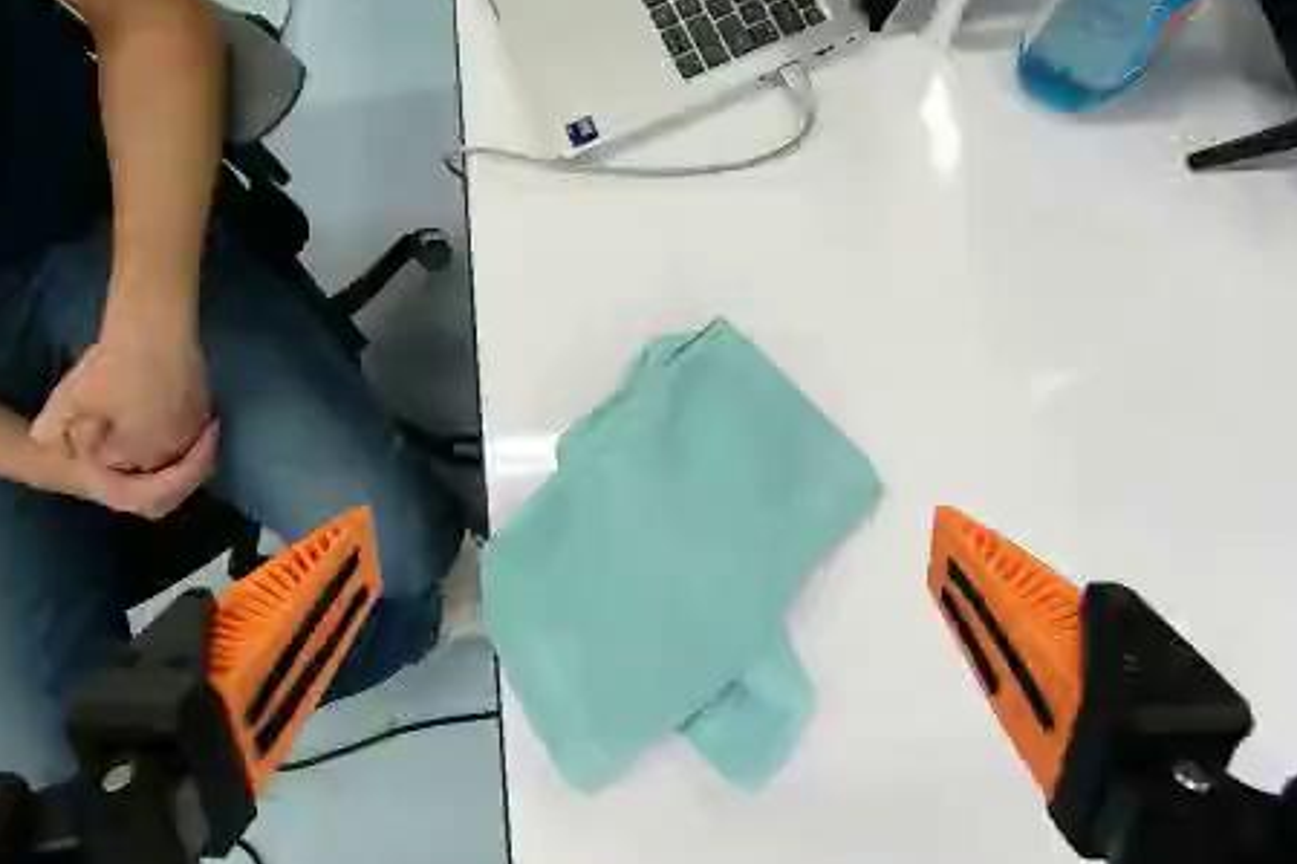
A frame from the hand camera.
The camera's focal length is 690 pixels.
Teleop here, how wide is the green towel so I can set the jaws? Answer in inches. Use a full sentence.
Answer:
The green towel has a width of 8.8 inches.
